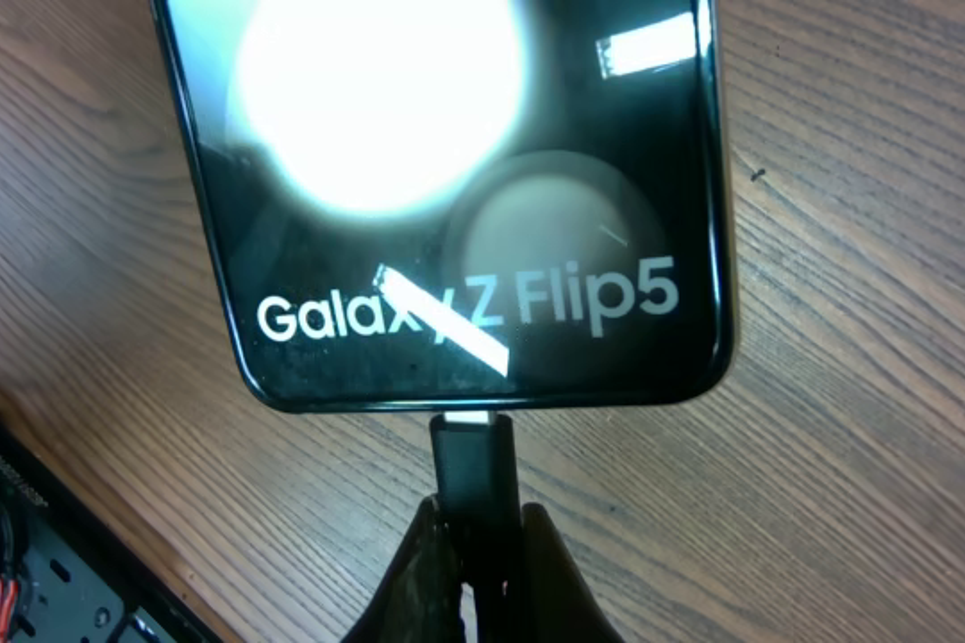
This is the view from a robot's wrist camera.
[request] The distance from the gripper fingertips to the phone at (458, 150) is what, in centimetres? Tell me briefly.
[reply] 6.1 cm, roughly.
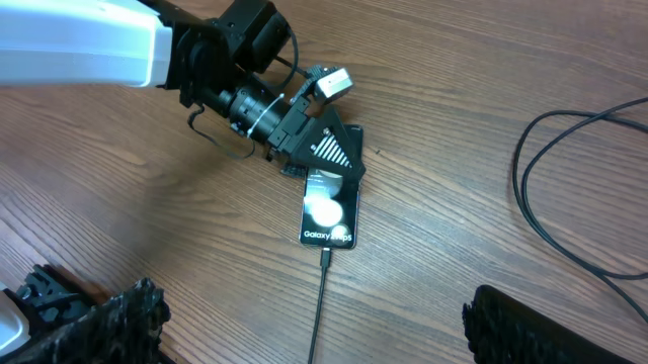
[request] The distance from the gripper fingertips to the phone is what, in centimetres? Tell me briefly.
[reply] 33.6 cm, roughly.
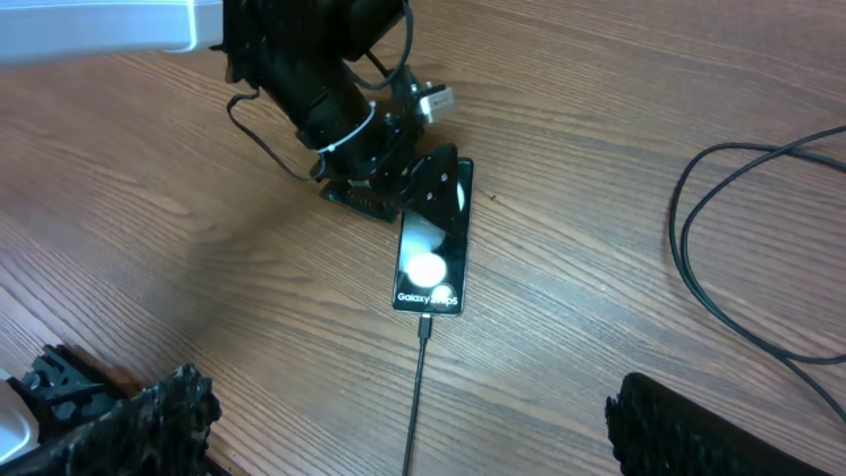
[request] The distance from the gripper fingertips to the phone is what, in centimetres? Tell me briefly.
[reply] 33.9 cm, roughly.
